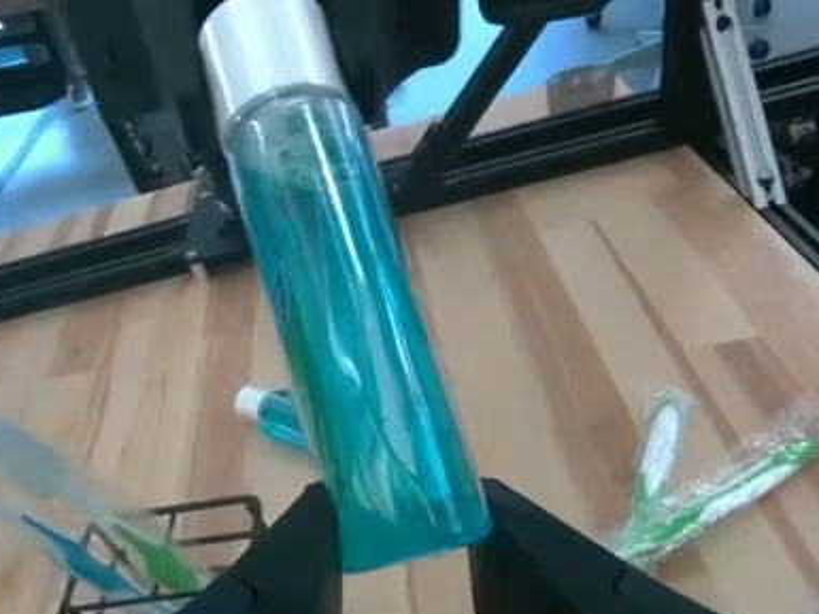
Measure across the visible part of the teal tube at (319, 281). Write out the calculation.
Actual size ≈ 1.9 cm
Edge pixels: (269, 296), (403, 256)
Apparent size = √((403 − 269)² + (296 − 256)²) = 140 px
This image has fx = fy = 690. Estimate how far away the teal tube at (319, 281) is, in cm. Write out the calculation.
Depth = focal length × actual size / apparent size = 690 × 1.9 / 140 = 9.4 cm
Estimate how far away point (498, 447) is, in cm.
37.7
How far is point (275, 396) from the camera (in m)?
0.42
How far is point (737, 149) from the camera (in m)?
0.48
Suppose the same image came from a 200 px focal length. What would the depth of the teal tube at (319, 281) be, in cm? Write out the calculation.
Depth = focal length × actual size / apparent size = 200 × 1.9 / 140 = 2.7 cm
